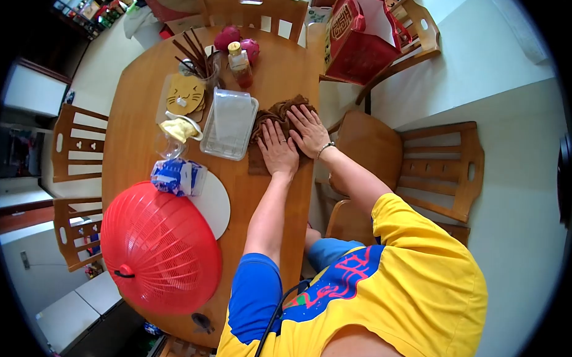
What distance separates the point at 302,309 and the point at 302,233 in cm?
31.5

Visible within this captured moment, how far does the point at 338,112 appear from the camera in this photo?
5.219 feet

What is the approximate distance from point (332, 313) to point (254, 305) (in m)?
0.11

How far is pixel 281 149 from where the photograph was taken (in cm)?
52.5

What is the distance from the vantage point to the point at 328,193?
4.340 feet

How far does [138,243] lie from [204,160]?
32.0 cm

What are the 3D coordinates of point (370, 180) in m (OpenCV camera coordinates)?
(0.186, 0.004, 0.386)

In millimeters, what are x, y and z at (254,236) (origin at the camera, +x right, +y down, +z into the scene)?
(-57, 107, 335)

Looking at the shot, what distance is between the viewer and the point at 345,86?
4.665 feet

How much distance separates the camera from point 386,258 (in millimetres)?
243

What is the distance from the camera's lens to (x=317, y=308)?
0.821ft

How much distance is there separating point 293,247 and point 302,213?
112 millimetres

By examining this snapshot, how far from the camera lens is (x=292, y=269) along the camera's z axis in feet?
1.84

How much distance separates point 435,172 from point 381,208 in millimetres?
654

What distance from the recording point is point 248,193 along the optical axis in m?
0.55

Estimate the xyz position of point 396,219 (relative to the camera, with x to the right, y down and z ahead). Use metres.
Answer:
(0.194, 0.072, 0.286)

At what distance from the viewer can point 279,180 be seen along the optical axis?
1.561 ft

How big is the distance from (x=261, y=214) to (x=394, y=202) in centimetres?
26.5
